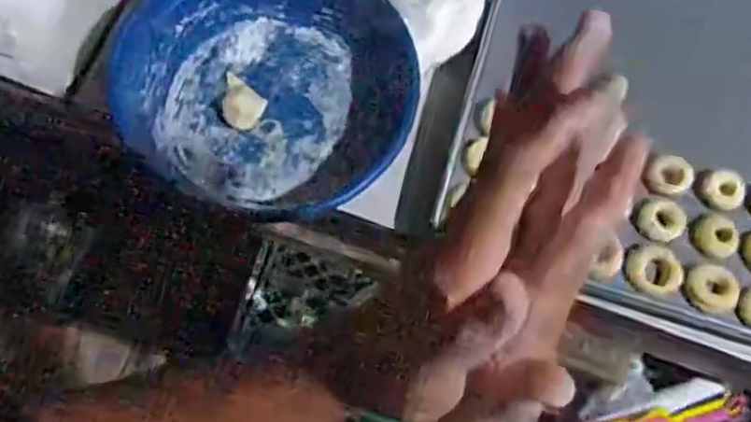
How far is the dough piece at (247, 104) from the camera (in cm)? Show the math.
Endpoints: (225, 73), (266, 107)
Actual span: about 5.0 cm
Span in the image = sqrt((266 - 225)^2 + (107 - 73)^2) = 53 px
Focal length: about 680 px
Distance from the camera = focal length * actual span / span in the image = 680 * 5.0 / 53 = 64.2 cm
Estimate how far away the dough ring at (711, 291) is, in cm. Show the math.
Endpoints: (683, 288), (740, 288)
Actual span: about 5.3 cm
Span in the image = 740 - 683 = 57 px
Distance from the camera = focal length * actual span / span in the image = 680 * 5.3 / 57 = 63.2 cm
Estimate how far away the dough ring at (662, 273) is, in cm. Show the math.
Endpoints: (623, 270), (683, 270)
Actual span: about 5.6 cm
Span in the image = 683 - 623 = 60 px
Distance from the camera = focal length * actual span / span in the image = 680 * 5.6 / 60 = 63.5 cm
